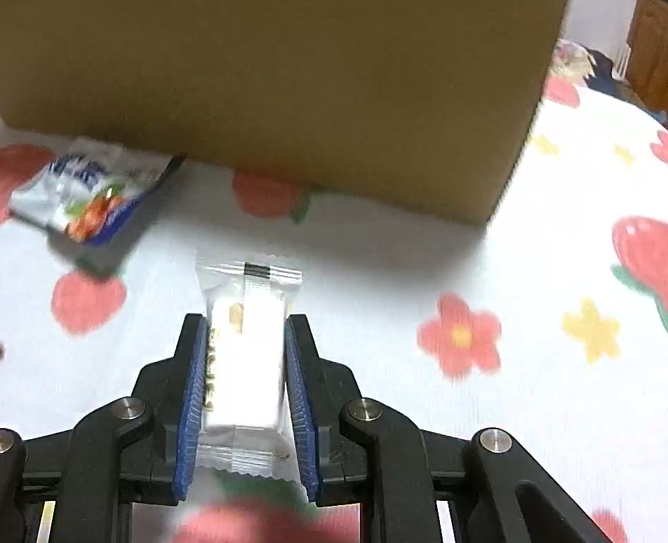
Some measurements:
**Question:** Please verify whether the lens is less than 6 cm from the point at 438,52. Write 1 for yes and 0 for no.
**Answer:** 0

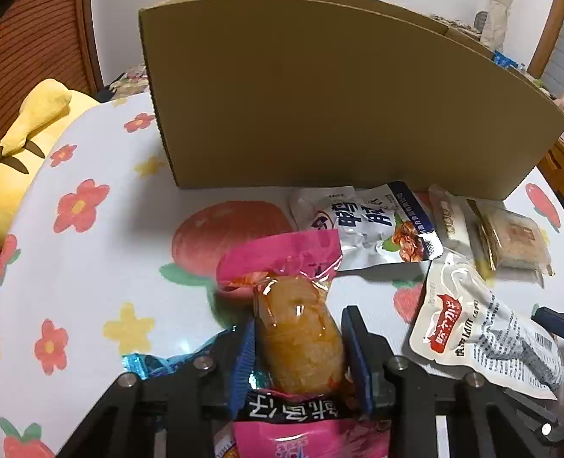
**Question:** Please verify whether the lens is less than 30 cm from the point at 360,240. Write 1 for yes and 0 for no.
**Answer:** 1

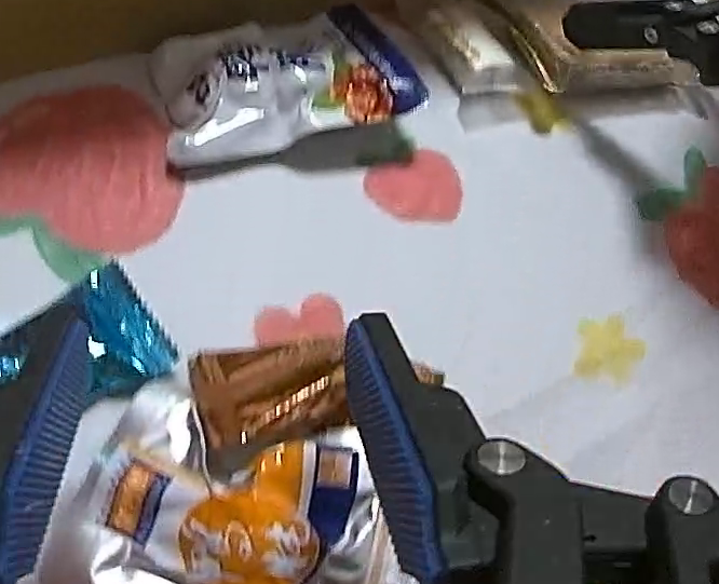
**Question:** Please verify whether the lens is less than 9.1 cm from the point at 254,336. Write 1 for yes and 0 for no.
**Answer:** 0

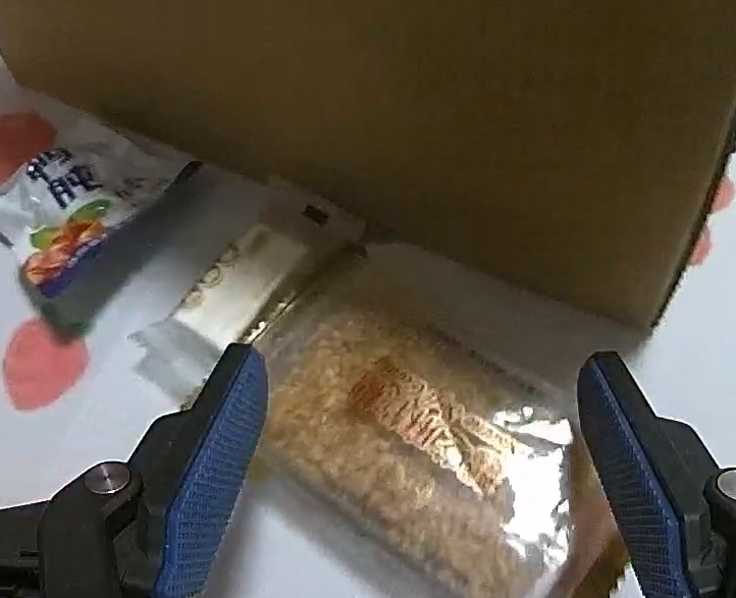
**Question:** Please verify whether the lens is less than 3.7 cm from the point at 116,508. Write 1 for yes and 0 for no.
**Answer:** 0

